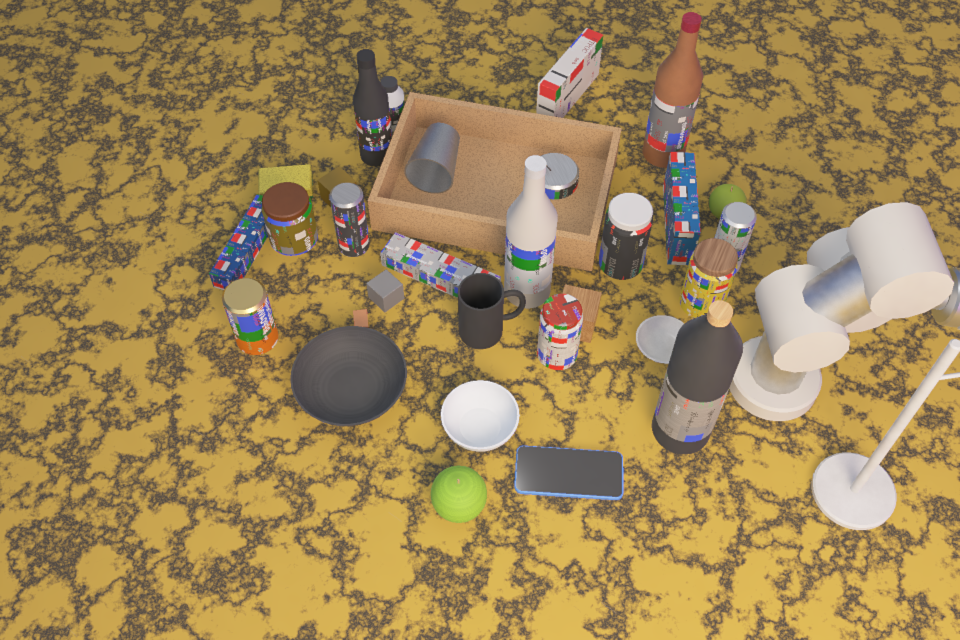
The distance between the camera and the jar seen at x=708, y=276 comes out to 1.58m.
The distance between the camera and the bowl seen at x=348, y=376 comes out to 1.61m.
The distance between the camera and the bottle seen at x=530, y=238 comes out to 1.54m.
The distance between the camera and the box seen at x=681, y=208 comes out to 1.69m.
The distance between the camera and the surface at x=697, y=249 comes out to 1.59m.
